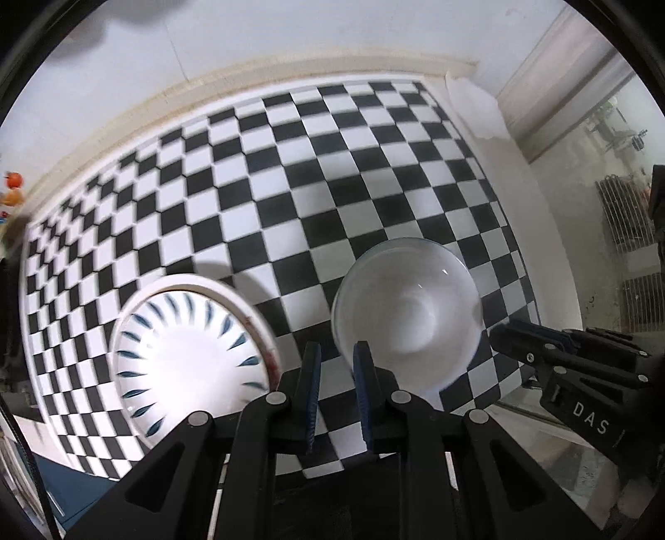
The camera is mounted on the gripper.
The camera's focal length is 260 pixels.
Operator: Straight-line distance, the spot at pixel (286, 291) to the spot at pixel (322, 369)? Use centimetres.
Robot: The distance is about 8.8 cm.
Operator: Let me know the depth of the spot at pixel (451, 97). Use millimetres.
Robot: Maybe 330 mm.
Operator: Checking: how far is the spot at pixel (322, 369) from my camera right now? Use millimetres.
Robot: Roughly 245 mm.
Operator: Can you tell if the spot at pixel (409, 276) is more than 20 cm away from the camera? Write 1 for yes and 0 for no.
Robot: 0
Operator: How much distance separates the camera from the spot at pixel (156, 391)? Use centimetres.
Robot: That's 20.3 cm.
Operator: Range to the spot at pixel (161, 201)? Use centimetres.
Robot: About 26.1 cm from the camera.
